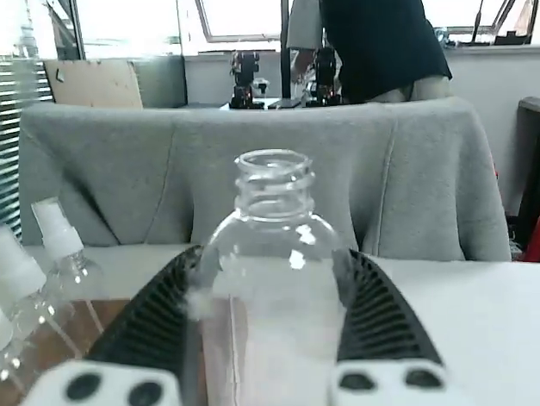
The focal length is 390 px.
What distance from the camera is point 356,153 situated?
0.440 meters

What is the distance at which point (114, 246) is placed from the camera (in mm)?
567

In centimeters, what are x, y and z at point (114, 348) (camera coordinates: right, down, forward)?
(-3.2, 3.0, 8.1)

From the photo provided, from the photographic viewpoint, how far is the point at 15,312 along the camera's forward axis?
0.236 metres

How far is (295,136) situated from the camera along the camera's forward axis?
441 millimetres

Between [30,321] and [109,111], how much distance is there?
304mm

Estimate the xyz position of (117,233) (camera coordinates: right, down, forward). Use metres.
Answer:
(-0.215, 0.043, 0.551)

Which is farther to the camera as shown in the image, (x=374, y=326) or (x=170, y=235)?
(x=170, y=235)

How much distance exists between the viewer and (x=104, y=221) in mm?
557

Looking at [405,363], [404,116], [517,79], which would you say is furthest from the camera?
[517,79]

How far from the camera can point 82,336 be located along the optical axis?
0.299 m

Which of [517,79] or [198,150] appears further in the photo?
[517,79]

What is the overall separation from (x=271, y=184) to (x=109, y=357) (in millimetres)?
54

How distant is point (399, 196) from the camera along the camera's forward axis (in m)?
0.460

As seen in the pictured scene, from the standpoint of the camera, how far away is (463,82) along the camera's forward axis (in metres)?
2.034

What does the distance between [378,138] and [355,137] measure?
0.026 m

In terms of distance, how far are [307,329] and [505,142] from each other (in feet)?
7.808
